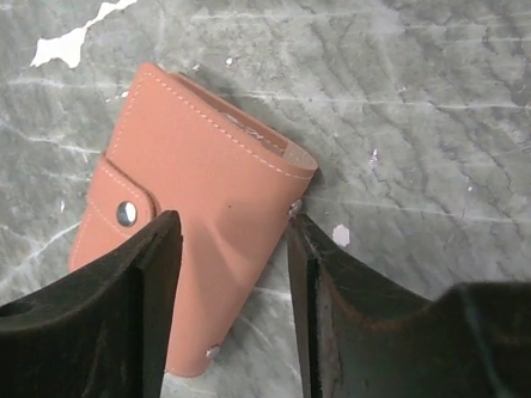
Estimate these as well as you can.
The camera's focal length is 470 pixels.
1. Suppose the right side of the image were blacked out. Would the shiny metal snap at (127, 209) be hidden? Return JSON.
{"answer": "no"}
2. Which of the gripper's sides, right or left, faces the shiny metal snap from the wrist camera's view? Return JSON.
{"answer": "left"}
